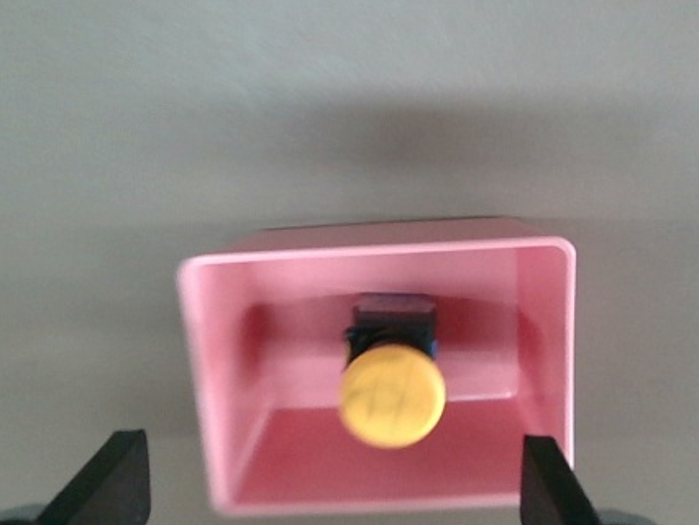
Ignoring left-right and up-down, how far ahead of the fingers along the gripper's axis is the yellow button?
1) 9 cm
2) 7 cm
2
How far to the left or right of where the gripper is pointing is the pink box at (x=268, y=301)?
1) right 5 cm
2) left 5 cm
2
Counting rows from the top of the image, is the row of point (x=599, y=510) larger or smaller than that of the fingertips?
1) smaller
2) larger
2
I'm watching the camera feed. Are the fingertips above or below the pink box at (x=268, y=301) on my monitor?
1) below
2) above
1
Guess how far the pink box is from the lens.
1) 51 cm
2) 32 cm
2
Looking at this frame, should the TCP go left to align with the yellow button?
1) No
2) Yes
1
